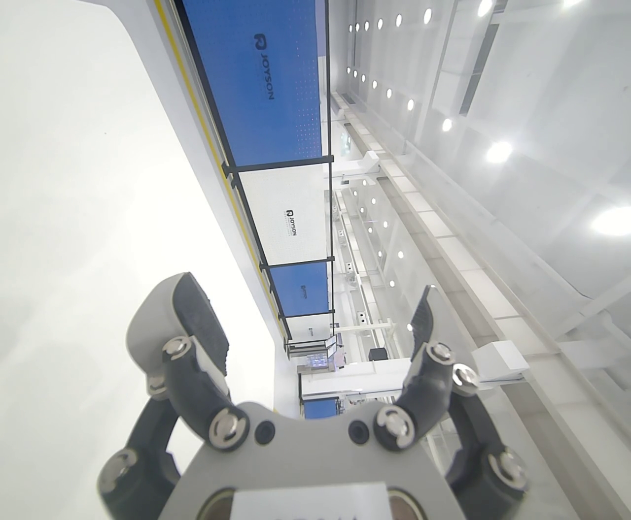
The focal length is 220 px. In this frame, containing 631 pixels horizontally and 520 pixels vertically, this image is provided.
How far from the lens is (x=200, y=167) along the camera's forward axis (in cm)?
158.5

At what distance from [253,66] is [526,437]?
4696mm

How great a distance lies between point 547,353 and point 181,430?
3958mm

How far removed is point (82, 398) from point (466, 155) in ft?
16.526

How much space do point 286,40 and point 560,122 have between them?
130.66 inches

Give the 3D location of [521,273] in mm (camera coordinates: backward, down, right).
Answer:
(-3055, 103, 2941)

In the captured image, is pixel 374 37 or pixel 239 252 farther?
pixel 374 37

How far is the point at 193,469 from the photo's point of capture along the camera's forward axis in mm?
55

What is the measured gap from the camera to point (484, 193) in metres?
3.536

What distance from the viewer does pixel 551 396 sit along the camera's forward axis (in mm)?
2385

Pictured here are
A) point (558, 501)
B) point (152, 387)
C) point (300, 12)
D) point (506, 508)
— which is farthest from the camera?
point (558, 501)

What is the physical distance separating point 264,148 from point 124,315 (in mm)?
1824

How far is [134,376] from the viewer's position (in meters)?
0.240

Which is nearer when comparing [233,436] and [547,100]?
[233,436]

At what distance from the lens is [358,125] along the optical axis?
21.445 feet

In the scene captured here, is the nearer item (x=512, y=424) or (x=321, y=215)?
(x=321, y=215)

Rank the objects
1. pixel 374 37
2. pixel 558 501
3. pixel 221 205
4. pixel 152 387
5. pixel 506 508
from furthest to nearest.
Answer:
pixel 374 37
pixel 558 501
pixel 221 205
pixel 152 387
pixel 506 508

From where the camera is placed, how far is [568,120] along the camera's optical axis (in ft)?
8.202

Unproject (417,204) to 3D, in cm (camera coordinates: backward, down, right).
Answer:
(-463.5, -129.8, 228.0)

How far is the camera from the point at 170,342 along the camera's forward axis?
0.258ft

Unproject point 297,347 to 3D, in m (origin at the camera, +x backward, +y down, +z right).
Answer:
(-3.394, 1.277, -0.188)

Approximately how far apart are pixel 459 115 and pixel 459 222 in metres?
1.855

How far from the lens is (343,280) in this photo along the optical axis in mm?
5470
